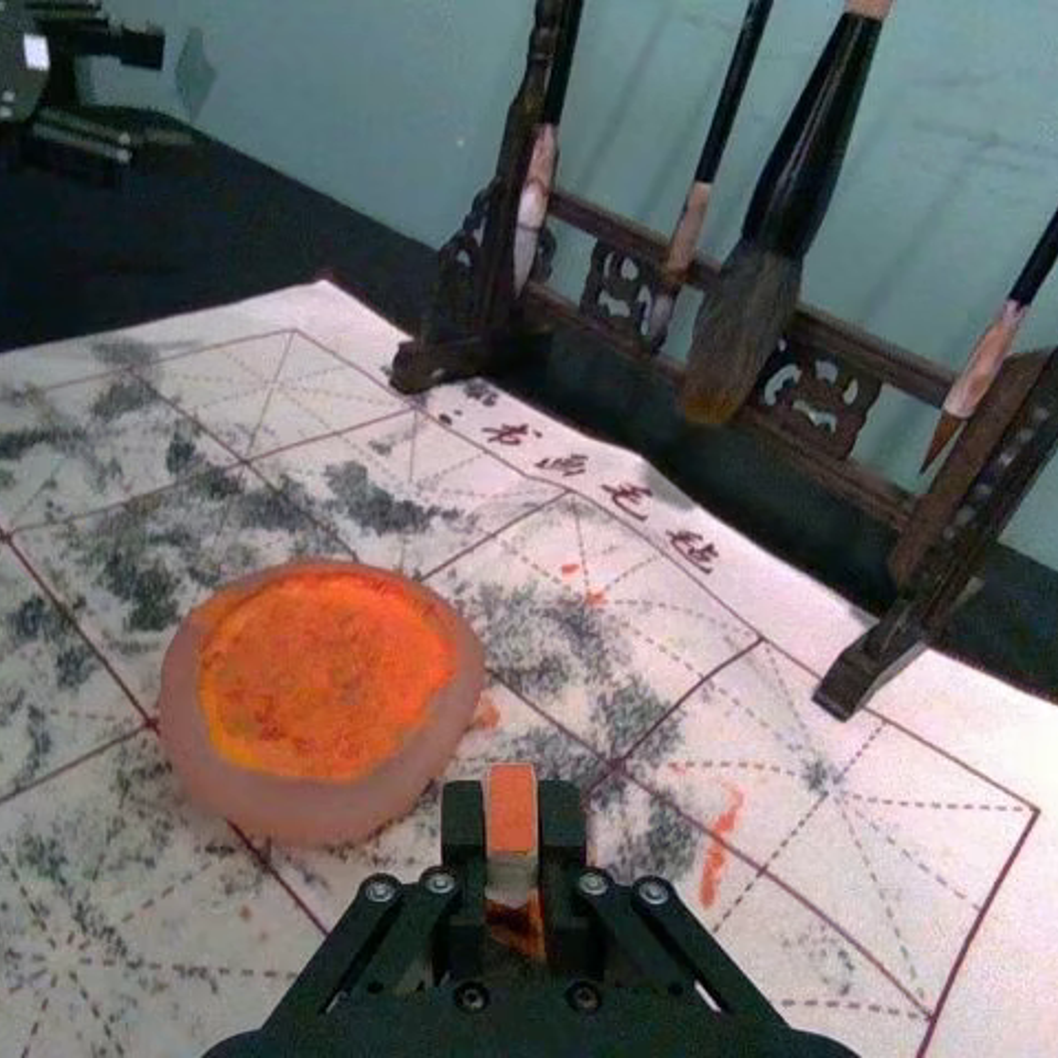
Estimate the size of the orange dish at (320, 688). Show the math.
Physical size ~ 9.1 cm
Edge pixels: (181, 626), (441, 766)
Size in the image = sqrt((441 - 181)**2 + (766 - 626)**2) = 295 px
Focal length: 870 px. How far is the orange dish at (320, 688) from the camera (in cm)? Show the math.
Depth = focal length * physical size / size in the image = 870 * 9.1 / 295 = 26.8 cm
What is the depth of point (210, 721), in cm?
24.2
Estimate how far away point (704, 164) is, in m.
0.32
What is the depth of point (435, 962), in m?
0.14
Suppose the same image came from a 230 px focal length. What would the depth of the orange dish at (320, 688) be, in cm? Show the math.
Depth = focal length * physical size / size in the image = 230 * 9.1 / 295 = 7.1 cm
